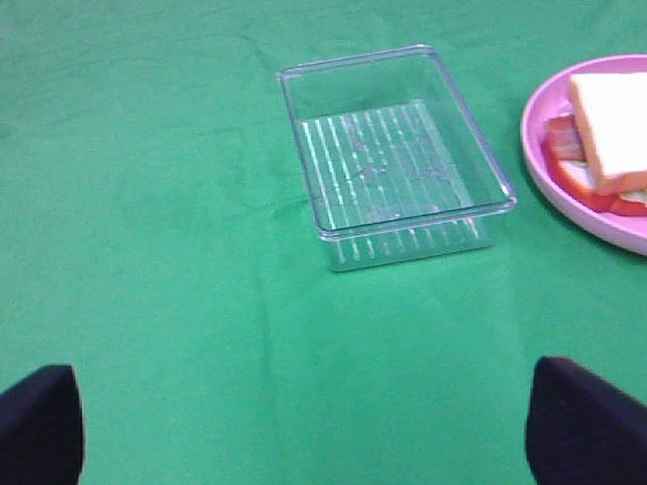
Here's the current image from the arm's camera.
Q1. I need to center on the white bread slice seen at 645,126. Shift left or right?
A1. The white bread slice seen at 645,126? right.

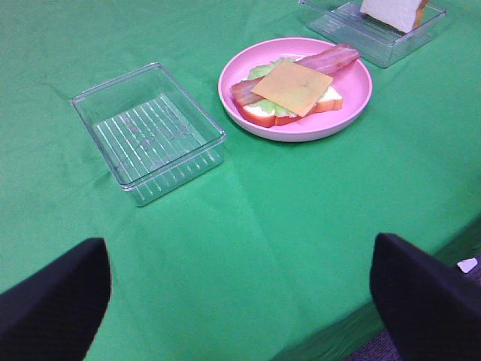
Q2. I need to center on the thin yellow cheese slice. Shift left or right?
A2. The thin yellow cheese slice? right.

